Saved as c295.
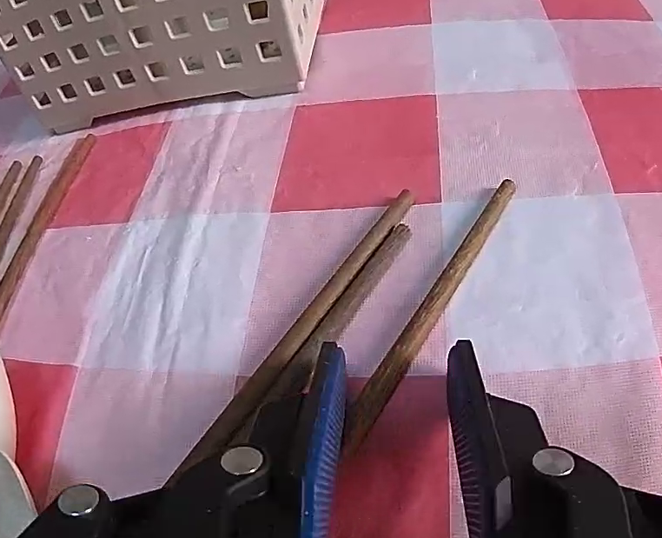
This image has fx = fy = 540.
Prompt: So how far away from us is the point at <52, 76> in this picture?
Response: About 8.4 in.

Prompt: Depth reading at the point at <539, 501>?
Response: About 2.7 in.

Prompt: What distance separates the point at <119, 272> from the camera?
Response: About 7.0 in.

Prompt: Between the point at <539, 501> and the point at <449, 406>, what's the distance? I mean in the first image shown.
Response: About 2.1 in.

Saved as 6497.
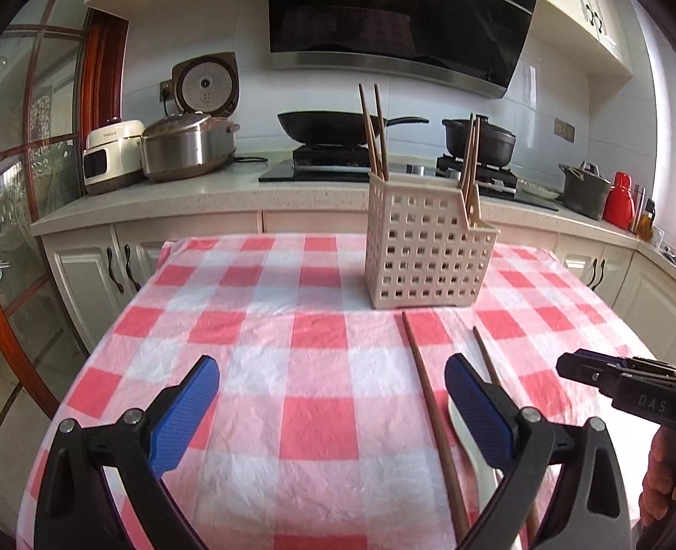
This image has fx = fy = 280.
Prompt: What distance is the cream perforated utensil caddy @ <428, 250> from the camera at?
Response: About 11.4 in.

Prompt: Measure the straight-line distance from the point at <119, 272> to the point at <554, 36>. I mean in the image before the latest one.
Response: About 8.1 in.

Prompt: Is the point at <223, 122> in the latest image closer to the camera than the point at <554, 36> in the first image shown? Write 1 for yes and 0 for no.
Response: 0

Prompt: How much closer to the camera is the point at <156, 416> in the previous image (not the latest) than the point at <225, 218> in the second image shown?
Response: 14.3 in.

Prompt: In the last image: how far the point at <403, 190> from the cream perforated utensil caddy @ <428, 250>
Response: About 2.9 in.

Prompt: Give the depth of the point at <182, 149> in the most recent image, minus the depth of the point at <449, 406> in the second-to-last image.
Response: 19.0 in.

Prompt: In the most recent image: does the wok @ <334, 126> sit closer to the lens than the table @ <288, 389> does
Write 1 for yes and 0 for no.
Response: 0

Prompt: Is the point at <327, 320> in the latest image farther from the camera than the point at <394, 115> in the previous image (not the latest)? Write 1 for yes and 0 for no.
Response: 1

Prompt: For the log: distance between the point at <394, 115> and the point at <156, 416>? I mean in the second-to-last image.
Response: About 5.3 in.

